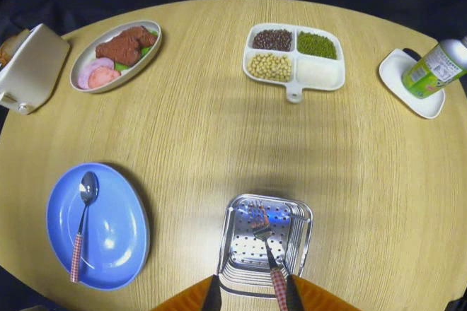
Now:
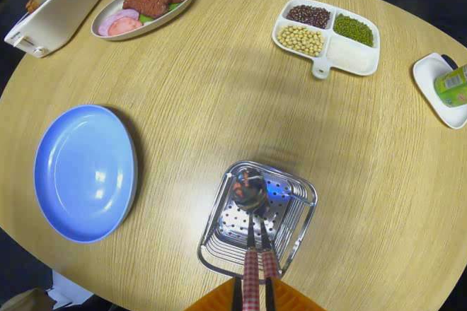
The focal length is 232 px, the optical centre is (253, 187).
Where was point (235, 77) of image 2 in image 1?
[218, 116]
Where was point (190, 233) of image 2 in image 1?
[206, 266]
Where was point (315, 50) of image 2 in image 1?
[285, 75]
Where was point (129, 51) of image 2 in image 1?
[114, 102]
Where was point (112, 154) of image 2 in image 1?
[120, 206]
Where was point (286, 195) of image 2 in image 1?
[286, 217]
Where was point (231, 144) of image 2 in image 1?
[227, 180]
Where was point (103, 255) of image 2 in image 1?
[129, 298]
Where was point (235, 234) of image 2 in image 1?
[247, 260]
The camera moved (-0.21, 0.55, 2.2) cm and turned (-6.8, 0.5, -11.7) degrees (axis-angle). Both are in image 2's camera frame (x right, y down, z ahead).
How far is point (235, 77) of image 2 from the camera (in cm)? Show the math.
Same point in image 1: (218, 116)
Lens distortion: too large to triangulate
Estimated depth ≈ 26.1 cm
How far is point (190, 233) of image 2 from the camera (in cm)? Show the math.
Same point in image 1: (206, 266)
Lens distortion: too large to triangulate
Estimated depth ≈ 26.7 cm
